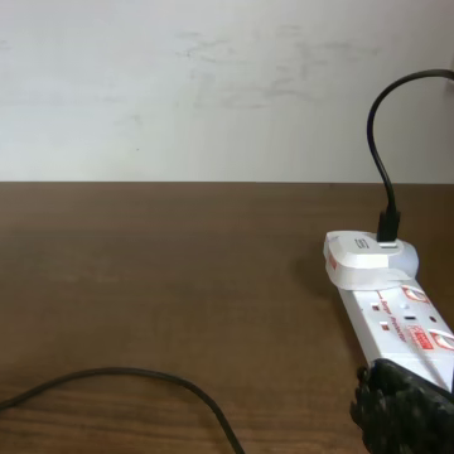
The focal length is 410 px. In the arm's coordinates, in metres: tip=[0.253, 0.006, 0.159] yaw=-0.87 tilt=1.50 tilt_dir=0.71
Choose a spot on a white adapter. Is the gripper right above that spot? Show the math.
White adapter: at (371, 257)
Going straight down, the gripper lands: below the picture
Gap right in the picture ≈ 0.160 m
Gap up in the picture ≈ 0.221 m
Picture right, in the arm's axes = (cos(yaw), sin(yaw)) = (cos(-0.87), sin(-0.87)) = (0.645, -0.764)
Picture up, in the arm's axes = (-sin(yaw), cos(yaw)) = (0.764, 0.645)
Move = gap right × picture right + gap up × picture up = 0.160 × (0.645, -0.764) + 0.221 × (0.764, 0.645) = (0.272, 0.020) m
Goal = tip + move = (0.253, 0.006) + (0.272, 0.020) = (0.525, 0.026) m
Length of the move = √(0.272² + 0.020²) = 0.273 m
Lined up (within 0.02 m)? 0.273 ≥ 0.02, so no
